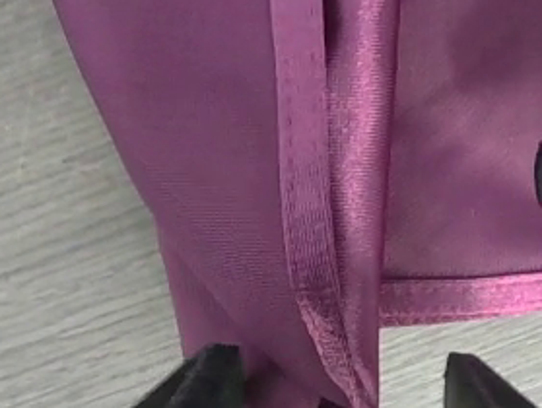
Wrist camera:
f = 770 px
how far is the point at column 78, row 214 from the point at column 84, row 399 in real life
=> They're about 5.3 cm apart.
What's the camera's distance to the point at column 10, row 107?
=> It's 16.1 cm away.
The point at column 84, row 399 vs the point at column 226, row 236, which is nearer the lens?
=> The point at column 226, row 236, I think.
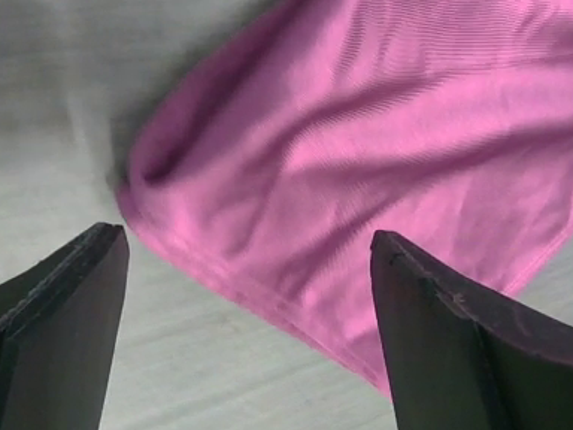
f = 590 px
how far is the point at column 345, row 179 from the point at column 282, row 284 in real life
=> They're about 5.1 cm apart.
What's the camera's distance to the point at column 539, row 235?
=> It's 32.8 cm away.
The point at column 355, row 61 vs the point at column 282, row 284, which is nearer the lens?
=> The point at column 355, row 61, I think.
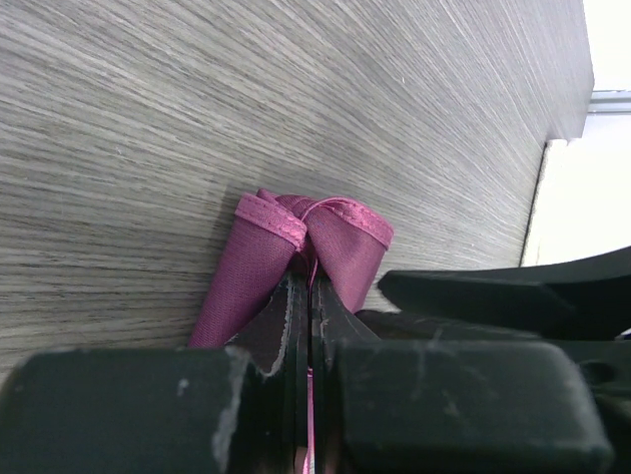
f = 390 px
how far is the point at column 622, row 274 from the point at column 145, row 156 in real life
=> They're about 15.4 cm apart.
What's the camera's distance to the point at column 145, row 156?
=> It's 10.7 cm away.
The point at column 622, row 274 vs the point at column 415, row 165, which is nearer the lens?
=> The point at column 622, row 274, I think.
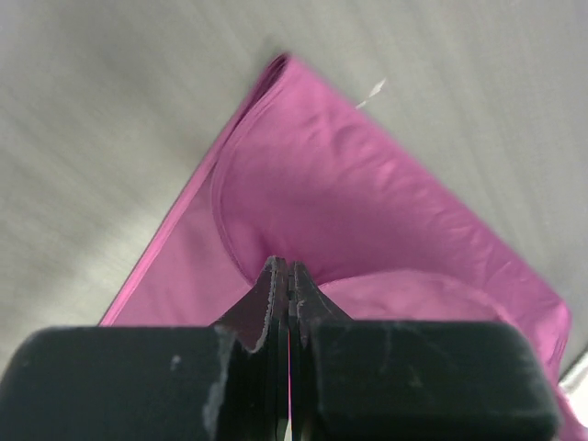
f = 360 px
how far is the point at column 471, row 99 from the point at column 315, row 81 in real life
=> They're about 15.2 cm apart.
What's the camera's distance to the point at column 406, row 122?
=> It's 28.8 cm away.
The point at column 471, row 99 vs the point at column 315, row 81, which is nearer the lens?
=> The point at column 315, row 81, I think.
